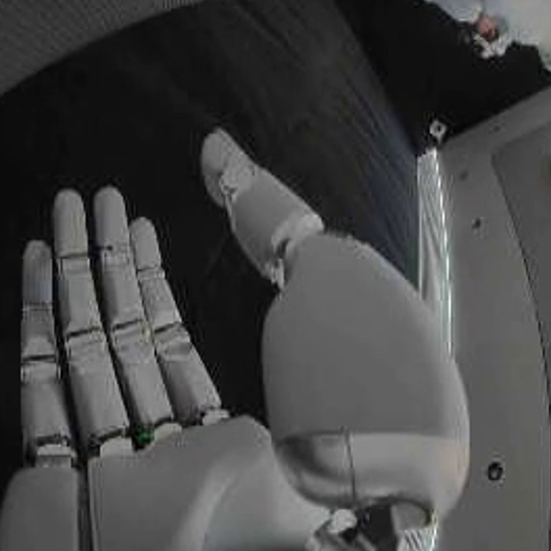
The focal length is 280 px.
Input: Find the distance between point (x=34, y=30) and the camera. (in centimetres) Round it.
Output: roughly 15 cm
Input: Of the two, point (x=44, y=61) and point (x=36, y=32), which one is farther back?
Output: point (x=44, y=61)
Input: Guess how far point (x=30, y=80) is from the lens. (in centimetres) Round it.
Output: roughly 20 cm
